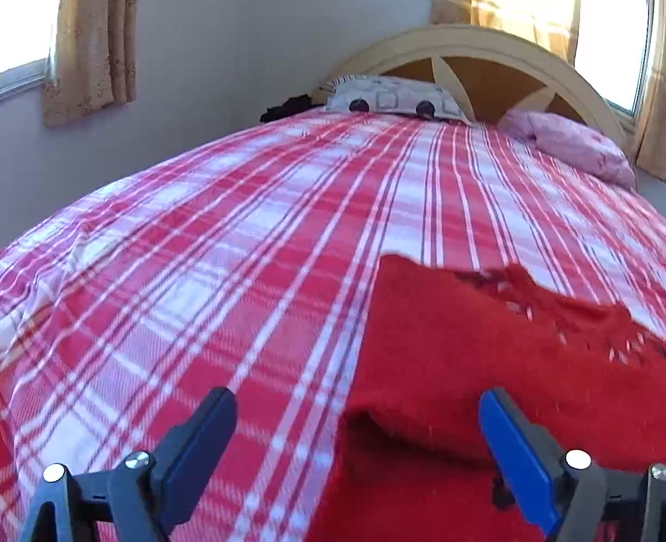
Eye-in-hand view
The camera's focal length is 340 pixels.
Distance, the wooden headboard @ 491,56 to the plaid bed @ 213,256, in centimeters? about 167.0 cm
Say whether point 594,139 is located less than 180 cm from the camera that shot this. yes
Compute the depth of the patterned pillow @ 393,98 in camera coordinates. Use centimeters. about 118.4 cm
